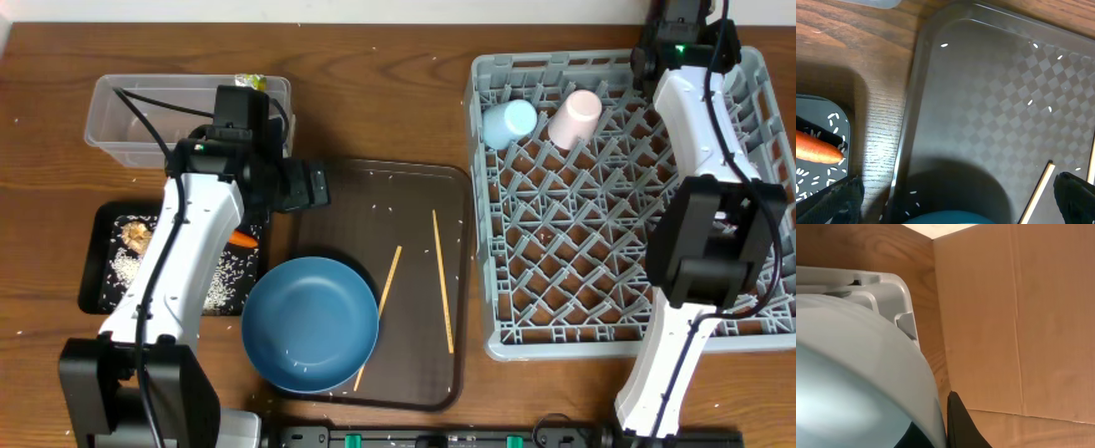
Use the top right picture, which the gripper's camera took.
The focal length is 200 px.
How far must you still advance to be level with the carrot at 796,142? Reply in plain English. 7.2 cm forward.
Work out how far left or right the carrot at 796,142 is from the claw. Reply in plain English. 13.9 cm to the left, approximately.
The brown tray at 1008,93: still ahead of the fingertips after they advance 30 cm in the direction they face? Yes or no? No.
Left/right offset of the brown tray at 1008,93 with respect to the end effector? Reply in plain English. For the brown tray at 1008,93: 5.5 cm to the right.
